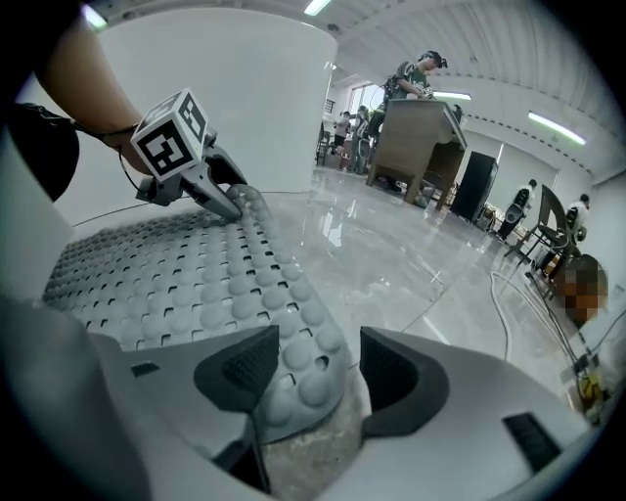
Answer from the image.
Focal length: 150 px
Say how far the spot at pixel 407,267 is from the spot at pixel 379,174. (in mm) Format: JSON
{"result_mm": 1321}
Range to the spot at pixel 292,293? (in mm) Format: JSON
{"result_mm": 150}
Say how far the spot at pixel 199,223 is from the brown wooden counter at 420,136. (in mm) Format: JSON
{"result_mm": 1232}
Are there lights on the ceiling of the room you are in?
Yes, there are.
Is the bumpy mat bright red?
No, the bumpy mat is grey.
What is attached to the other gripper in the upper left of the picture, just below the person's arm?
It is a white cube with black square marker patterns on its faces.
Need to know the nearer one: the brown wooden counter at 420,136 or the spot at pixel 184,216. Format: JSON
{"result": "spot at pixel 184,216"}
